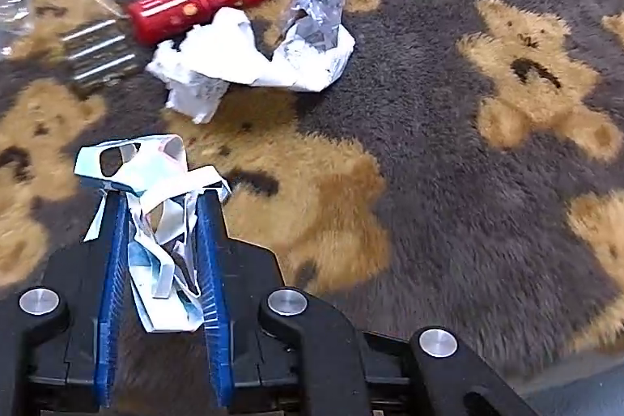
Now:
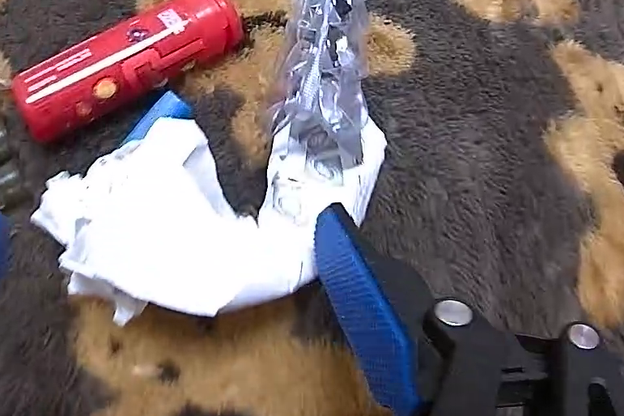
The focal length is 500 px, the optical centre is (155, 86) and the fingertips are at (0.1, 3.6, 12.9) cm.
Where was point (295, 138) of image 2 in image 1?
[299, 35]
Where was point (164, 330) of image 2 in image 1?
[222, 130]
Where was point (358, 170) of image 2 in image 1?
[334, 51]
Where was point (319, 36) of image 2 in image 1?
out of view
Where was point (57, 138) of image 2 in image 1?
[157, 39]
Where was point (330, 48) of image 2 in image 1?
out of view
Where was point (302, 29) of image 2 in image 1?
out of view
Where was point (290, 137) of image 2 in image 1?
[296, 34]
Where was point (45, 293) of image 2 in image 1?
[149, 119]
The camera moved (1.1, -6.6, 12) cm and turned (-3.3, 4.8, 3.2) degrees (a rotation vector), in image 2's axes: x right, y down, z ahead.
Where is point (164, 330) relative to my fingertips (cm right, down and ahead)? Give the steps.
In image 1: (222, 130)
Lens distortion: too large to triangulate
Depth by eye: about 13.7 cm
Right of the camera: about 0.3 cm
Down from the camera: about 7.3 cm
From the fingertips = (right, down, depth) - fingertips = (0.3, 7.3, 13.7) - (0.1, 3.6, 12.9) = (0.2, 3.7, 0.8) cm
Between the fingers? no
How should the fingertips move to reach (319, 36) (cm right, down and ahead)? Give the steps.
In image 1: out of view, so can't triangulate
Depth by eye: about 16.6 cm
Right of the camera: about 5.7 cm
Down from the camera: about -1.7 cm
From the fingertips = (right, down, depth) - fingertips = (5.7, -1.7, 16.6) - (0.1, 3.6, 12.9) = (5.6, -5.3, 3.7) cm
Between the fingers? no
